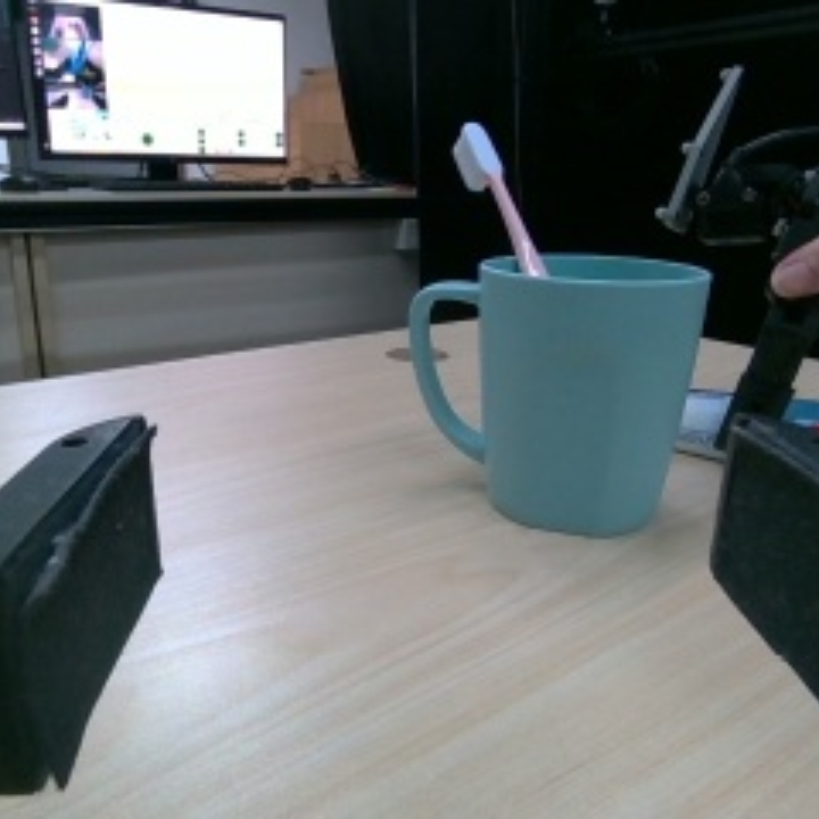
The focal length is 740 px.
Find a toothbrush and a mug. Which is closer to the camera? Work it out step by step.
Toothbrush: at (476, 151), depth ≈ 33.3 cm
Mug: at (588, 332), depth ≈ 25.8 cm
Comparison: 25.8 < 33.3
Closer to the camera: mug
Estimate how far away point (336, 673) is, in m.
0.21
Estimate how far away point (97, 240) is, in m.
1.43
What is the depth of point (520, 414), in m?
0.28
